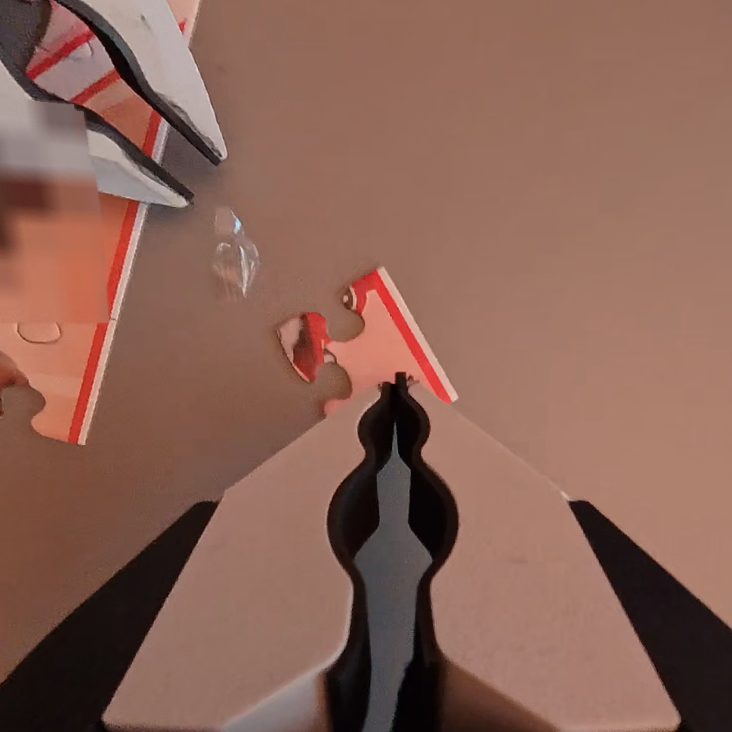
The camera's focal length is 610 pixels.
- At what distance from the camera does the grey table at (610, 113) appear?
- 6.7 inches.
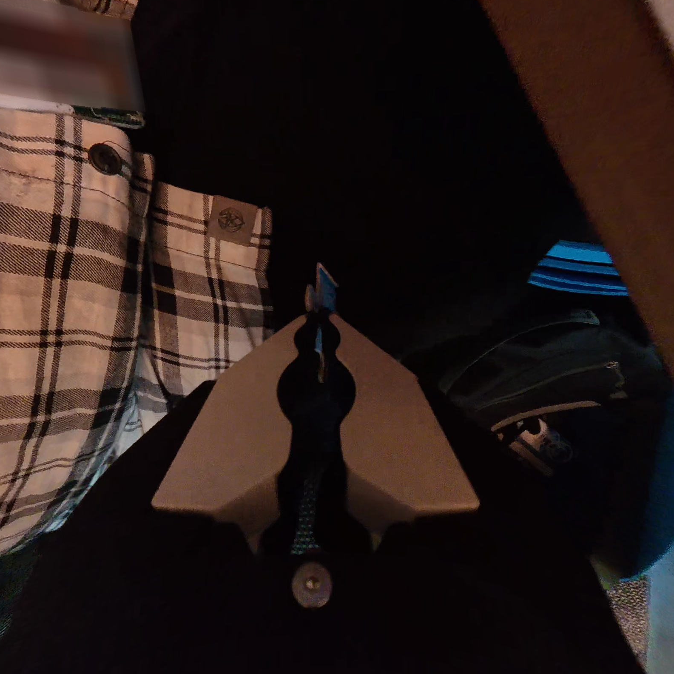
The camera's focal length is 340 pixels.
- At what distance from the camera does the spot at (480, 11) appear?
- 5.6 inches.
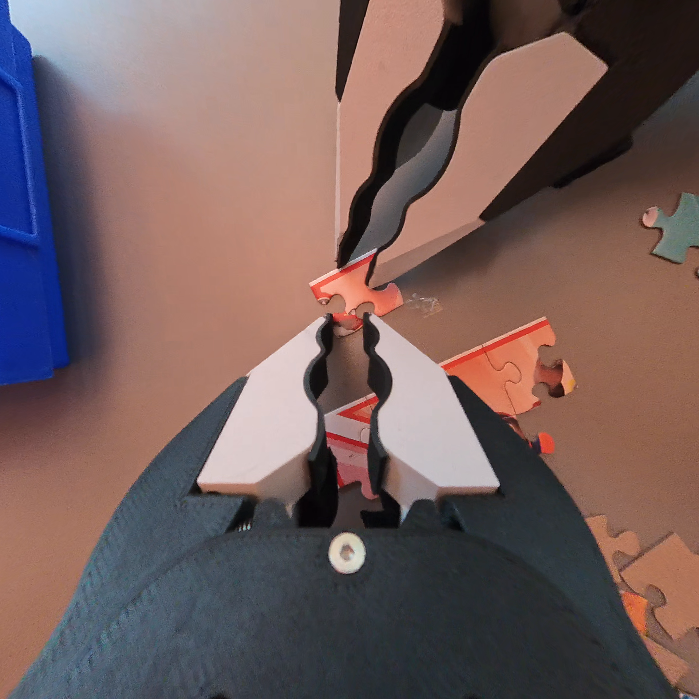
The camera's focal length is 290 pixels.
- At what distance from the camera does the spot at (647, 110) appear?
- 2.6 inches.
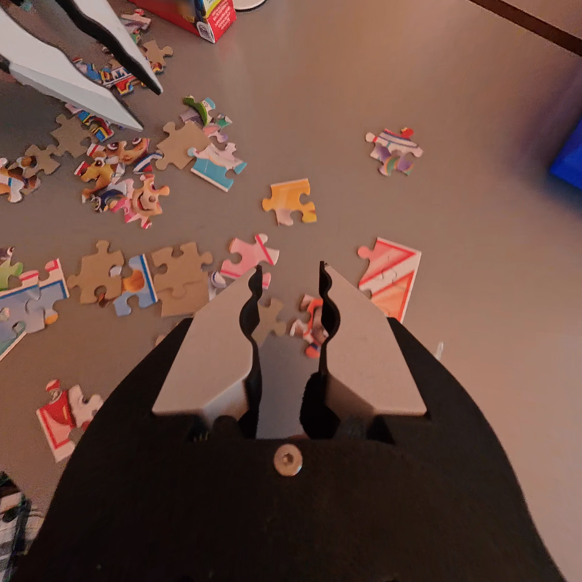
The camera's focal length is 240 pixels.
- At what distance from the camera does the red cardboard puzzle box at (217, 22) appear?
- 9.3 inches.
